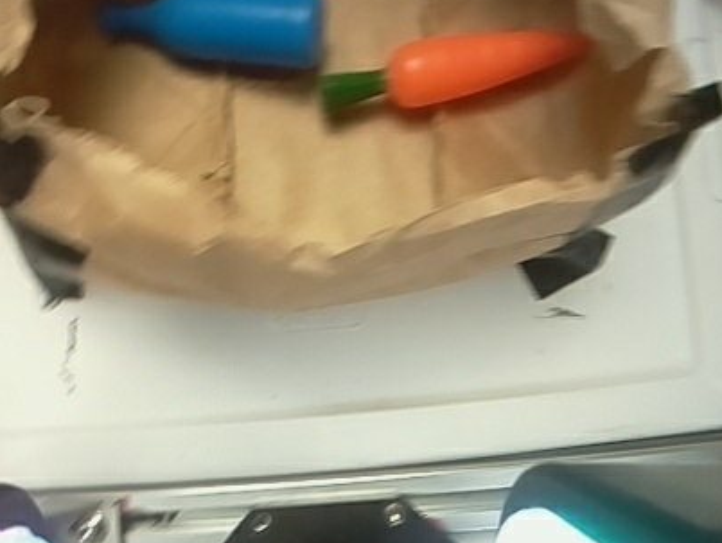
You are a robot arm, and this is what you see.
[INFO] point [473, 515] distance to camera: 0.272 m
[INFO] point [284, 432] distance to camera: 0.274 m
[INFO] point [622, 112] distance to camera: 0.227 m
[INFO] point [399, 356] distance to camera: 0.285 m
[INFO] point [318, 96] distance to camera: 0.298 m
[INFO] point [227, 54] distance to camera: 0.272 m
